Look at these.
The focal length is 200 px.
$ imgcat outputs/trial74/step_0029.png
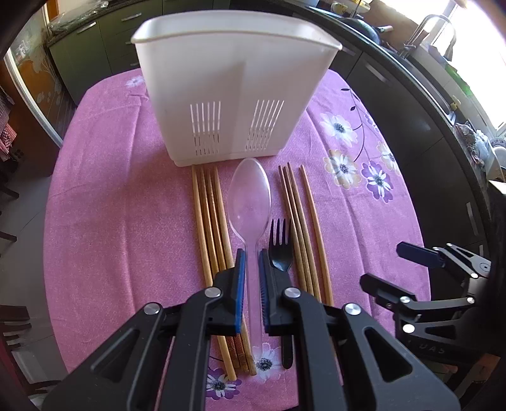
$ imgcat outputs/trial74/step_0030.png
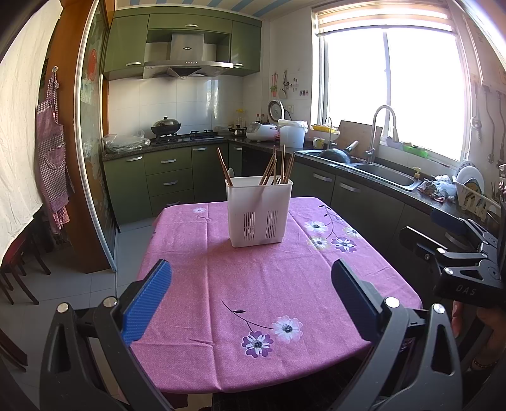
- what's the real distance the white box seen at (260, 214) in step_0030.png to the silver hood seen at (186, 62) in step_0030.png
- ~186.2 centimetres.
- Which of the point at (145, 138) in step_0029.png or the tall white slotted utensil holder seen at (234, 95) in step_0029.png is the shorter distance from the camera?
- The tall white slotted utensil holder seen at (234, 95) in step_0029.png.
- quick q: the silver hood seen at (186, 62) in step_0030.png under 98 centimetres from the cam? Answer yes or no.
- No.
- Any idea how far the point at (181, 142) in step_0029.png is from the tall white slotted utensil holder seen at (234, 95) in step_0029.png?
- ~7.1 centimetres.
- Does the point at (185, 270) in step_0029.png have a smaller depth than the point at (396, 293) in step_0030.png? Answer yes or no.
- Yes.
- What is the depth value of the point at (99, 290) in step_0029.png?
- ~15.1 centimetres.
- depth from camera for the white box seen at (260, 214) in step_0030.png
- ~43.3 centimetres.
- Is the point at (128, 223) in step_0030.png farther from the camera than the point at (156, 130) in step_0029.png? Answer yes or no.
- Yes.
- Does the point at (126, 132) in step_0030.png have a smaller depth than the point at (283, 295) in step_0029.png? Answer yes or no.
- No.
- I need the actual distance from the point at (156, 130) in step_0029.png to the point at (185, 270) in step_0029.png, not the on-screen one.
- ~18.4 centimetres.
